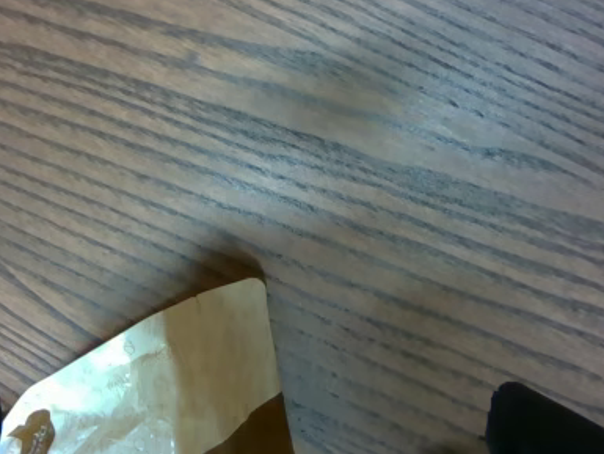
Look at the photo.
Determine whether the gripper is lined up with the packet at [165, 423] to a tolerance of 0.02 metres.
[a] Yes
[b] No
b
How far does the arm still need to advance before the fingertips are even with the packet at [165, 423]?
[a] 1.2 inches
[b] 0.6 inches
a
